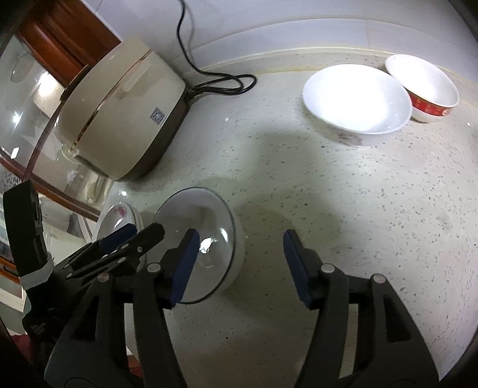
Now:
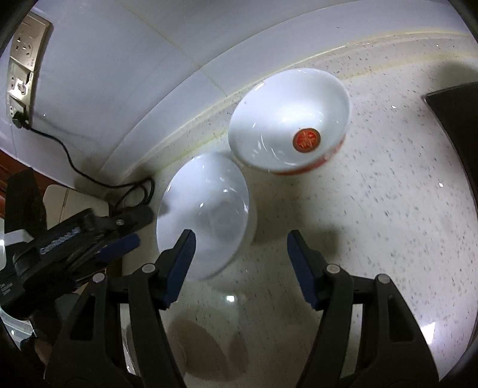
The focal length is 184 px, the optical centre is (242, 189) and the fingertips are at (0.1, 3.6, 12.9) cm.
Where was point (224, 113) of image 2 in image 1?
[362, 58]
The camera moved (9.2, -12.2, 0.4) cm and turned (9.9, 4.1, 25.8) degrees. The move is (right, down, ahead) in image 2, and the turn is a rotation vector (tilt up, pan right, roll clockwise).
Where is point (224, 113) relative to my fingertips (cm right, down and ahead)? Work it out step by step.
Match in image 1: (362, 58)
Lens distortion: too large to triangulate
Depth by eye ≈ 22.3 cm
Right of the camera ≈ -2.3 cm
Down from the camera ≈ -9.8 cm
From the fingertips = (right, down, depth) - fingertips = (-2.3, -9.8, 22.3) - (0.1, 3.6, 12.9) = (-2.4, -13.4, 9.4) cm
Would closing now pinch that exact spot? no
